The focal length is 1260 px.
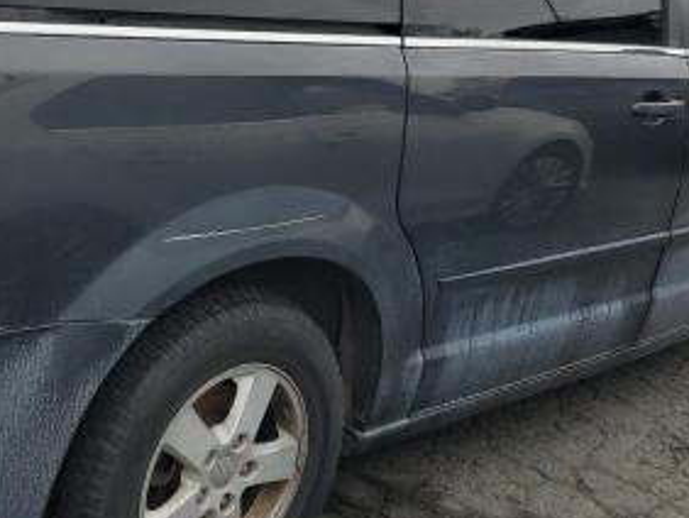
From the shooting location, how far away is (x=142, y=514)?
241cm

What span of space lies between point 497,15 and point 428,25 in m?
0.26

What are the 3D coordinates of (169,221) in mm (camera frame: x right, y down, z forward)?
(-309, -66, 2228)

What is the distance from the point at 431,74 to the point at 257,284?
596 millimetres

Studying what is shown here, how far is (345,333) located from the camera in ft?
9.22

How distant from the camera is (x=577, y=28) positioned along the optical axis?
10.4 feet

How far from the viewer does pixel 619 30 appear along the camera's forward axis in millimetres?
3344

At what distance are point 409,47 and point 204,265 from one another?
28.1 inches

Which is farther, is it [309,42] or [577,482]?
[577,482]

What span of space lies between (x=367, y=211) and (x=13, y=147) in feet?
2.84

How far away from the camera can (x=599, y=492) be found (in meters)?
3.64

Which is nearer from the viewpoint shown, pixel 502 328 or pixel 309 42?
pixel 309 42

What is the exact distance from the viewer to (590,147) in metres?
3.20

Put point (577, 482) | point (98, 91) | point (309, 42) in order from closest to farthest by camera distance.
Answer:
point (98, 91)
point (309, 42)
point (577, 482)

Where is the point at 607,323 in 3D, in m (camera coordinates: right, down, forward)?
(0.71, 0.17, 3.58)

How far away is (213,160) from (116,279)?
0.29 metres

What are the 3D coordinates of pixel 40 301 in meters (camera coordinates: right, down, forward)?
(-0.51, 0.07, 2.08)

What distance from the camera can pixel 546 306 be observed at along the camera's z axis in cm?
328

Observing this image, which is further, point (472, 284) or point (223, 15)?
point (472, 284)

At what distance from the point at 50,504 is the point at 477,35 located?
137 cm

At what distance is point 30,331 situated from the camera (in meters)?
2.08

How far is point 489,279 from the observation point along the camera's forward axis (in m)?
3.04

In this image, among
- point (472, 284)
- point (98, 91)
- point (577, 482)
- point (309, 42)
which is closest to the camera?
point (98, 91)
